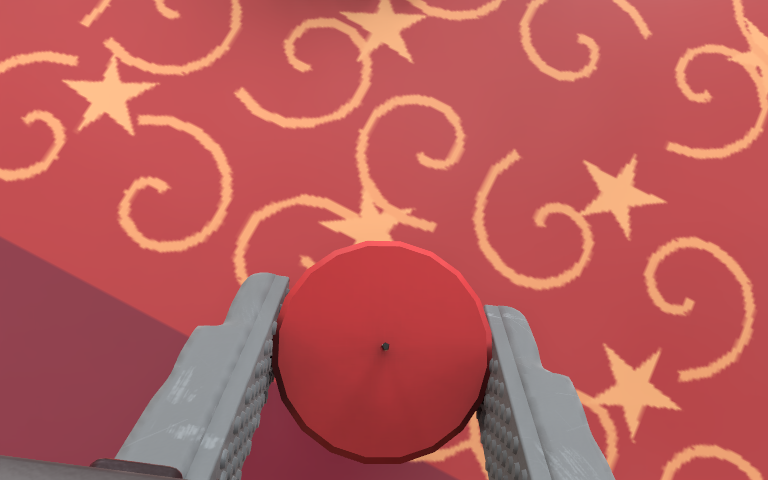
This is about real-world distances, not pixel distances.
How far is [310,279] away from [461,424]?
0.044m

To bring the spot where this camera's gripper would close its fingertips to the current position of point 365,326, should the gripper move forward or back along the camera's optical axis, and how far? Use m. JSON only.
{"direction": "back", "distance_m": 0.023}

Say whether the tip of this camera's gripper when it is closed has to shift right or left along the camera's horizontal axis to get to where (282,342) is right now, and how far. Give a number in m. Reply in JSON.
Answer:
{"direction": "left", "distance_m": 0.021}

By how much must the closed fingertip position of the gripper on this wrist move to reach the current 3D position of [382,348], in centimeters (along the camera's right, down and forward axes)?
(0.0, 0.1, -3.0)

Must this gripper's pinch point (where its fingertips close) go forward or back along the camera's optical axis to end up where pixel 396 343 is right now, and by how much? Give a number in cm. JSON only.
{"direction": "back", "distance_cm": 2.3}

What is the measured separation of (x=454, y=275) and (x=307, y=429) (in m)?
0.045

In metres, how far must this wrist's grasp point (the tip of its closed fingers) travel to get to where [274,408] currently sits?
0.085

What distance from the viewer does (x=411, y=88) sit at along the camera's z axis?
0.846 ft

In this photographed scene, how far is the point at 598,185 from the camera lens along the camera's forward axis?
0.254 m

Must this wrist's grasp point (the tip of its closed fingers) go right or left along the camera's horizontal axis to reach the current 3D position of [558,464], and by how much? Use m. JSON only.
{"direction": "right", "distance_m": 0.028}

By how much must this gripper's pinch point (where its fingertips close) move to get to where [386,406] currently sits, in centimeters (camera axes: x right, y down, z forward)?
(0.1, 1.4, -2.6)

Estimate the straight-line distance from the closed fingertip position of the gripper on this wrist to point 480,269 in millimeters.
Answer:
90

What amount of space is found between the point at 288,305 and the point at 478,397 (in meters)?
0.045

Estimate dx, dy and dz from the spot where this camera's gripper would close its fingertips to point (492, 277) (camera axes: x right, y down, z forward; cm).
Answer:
(4.1, -0.7, 8.1)

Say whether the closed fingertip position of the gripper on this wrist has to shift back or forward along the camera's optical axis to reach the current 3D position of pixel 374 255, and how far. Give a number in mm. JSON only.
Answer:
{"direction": "back", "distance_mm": 20}

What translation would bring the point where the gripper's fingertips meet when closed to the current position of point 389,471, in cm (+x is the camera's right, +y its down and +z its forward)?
(0.2, 6.0, 6.4)

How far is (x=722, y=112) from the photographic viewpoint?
10.42 inches

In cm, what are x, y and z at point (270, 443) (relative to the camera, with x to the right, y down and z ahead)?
(-4.0, 7.1, 22.6)

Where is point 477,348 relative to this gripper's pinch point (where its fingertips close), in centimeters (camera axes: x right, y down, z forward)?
(2.1, 0.2, -2.3)

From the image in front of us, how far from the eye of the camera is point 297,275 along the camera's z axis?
23.9cm
